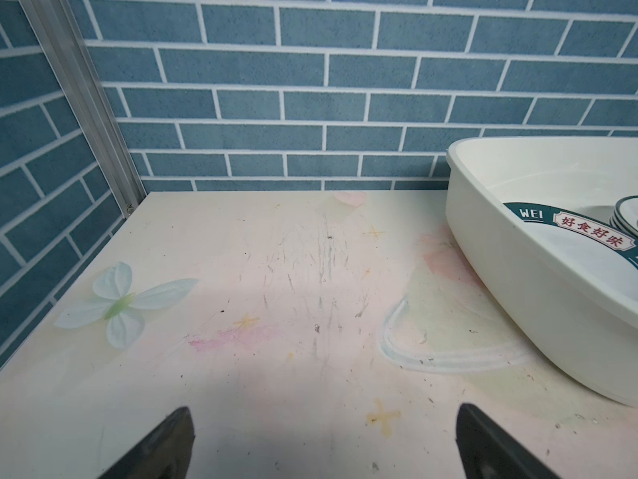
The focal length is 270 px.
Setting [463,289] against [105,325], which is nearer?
[105,325]

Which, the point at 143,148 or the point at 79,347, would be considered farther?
the point at 143,148

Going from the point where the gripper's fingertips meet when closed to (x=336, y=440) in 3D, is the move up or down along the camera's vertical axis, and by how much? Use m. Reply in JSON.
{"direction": "down", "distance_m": 0.068}

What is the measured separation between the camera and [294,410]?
184mm

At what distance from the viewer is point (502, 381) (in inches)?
7.86

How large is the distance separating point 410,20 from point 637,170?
38.7 centimetres

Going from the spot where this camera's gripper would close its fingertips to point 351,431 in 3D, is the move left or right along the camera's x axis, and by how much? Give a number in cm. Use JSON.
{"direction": "right", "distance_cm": 2.0}

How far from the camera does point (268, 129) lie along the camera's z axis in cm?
42.4

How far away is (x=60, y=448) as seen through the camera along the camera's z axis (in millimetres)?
168

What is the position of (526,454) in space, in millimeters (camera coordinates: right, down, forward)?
(55, 53, 67)

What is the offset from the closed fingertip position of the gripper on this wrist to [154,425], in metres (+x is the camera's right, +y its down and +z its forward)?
(-0.114, 0.061, 0.086)

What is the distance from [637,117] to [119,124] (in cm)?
79.1

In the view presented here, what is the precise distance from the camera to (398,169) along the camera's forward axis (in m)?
0.462

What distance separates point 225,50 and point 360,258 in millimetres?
307

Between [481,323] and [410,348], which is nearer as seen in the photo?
[410,348]

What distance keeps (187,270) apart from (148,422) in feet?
0.489

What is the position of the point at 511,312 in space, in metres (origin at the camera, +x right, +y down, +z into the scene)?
(0.169, 0.060, 0.228)

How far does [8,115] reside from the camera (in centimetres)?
29.2

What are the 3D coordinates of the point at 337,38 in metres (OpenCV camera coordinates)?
(0.025, -0.242, 0.364)

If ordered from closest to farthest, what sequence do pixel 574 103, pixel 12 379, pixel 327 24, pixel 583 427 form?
pixel 583 427, pixel 12 379, pixel 327 24, pixel 574 103

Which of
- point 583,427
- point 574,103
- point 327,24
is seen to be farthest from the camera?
point 574,103

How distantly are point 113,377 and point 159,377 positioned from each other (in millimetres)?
35

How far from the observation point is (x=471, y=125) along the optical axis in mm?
424

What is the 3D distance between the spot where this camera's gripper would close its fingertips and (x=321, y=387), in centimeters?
11.6

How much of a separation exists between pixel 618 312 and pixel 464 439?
5.25 inches

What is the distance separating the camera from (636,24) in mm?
359

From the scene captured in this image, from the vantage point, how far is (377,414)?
18.2 cm
